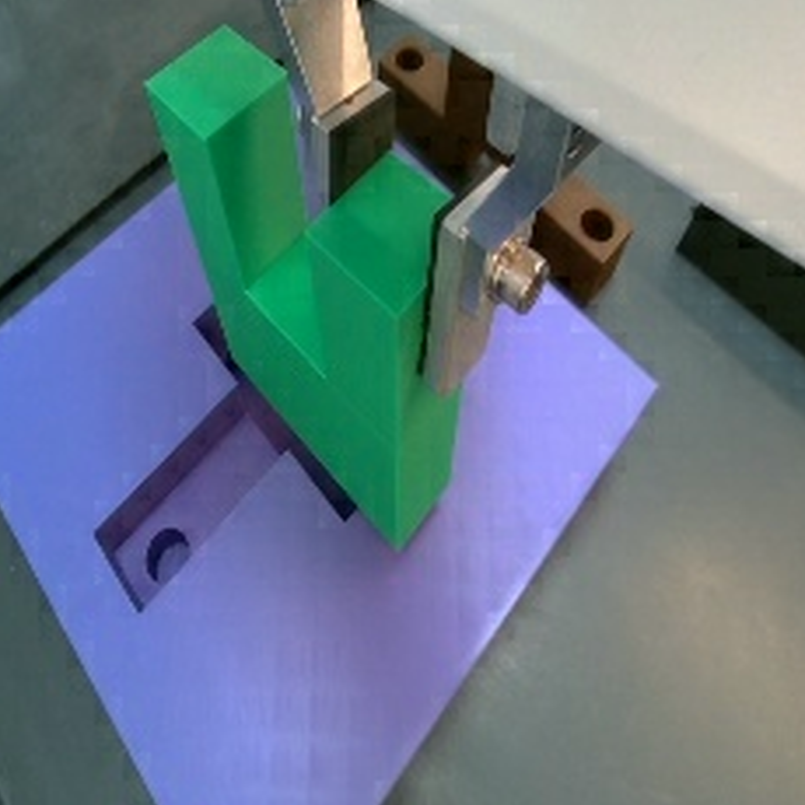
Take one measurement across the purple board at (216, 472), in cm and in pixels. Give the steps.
True size ≈ 23.7 cm
Edges: (4, 330), (481, 649)
Size in the image = √((481 − 4)² + (649 − 330)²) = 574 px
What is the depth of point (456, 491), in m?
0.22
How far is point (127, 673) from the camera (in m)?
0.20
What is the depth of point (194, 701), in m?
0.20
